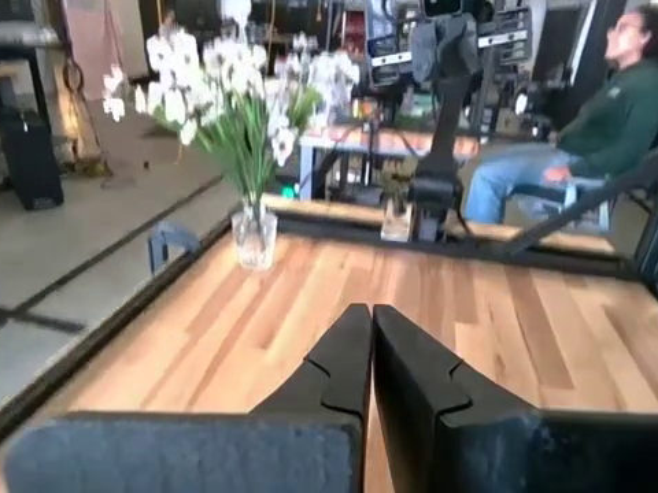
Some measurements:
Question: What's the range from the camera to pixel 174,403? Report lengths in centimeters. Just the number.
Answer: 45.8

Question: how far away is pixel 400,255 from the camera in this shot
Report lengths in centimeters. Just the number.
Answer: 78.7

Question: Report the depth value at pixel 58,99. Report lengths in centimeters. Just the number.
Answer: 435.5

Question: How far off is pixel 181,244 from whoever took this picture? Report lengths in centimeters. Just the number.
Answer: 73.5

